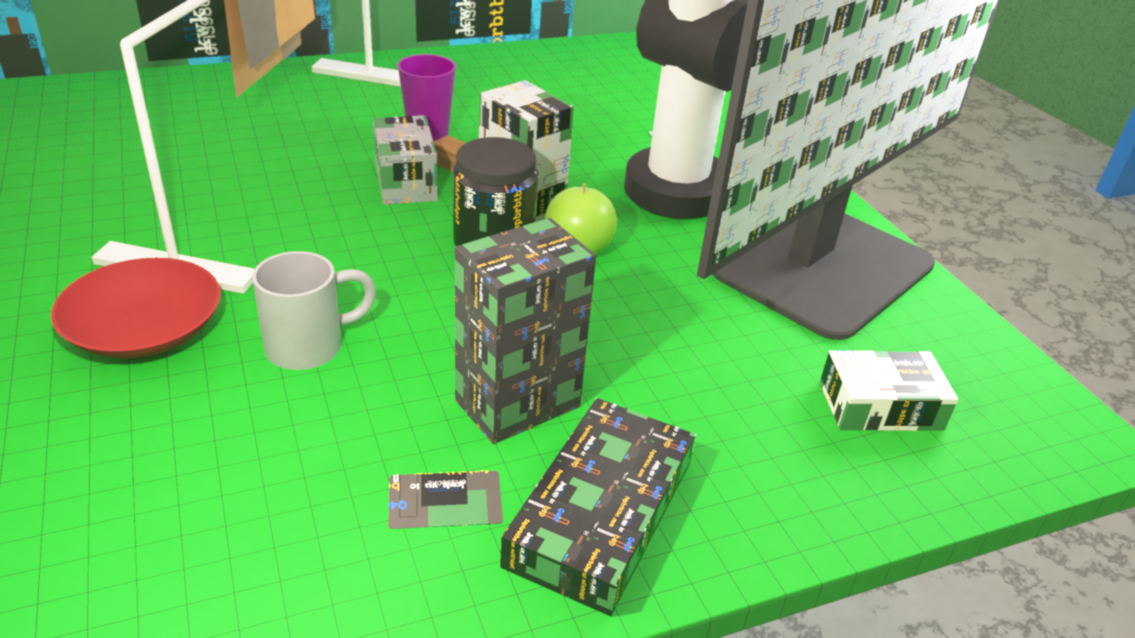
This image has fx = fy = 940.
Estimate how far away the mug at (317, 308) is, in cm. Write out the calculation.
True span ≈ 9.9 cm
Endpoints: (308, 252), (326, 361)
Span in the image = √((326 − 308)² + (361 − 252)²) = 110 px
Depth = focal length × true span ÷ span in the image = 940 × 9.9 ÷ 110 = 84.6 cm
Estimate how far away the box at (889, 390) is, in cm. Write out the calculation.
True span ≈ 10.8 cm
Endpoints: (823, 390), (952, 390)
Span in the image = 952 − 823 = 129 px
Depth = focal length × true span ÷ span in the image = 940 × 10.8 ÷ 129 = 78.7 cm
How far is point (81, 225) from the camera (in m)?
0.99
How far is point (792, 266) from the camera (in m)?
1.00
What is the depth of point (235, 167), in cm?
110.7
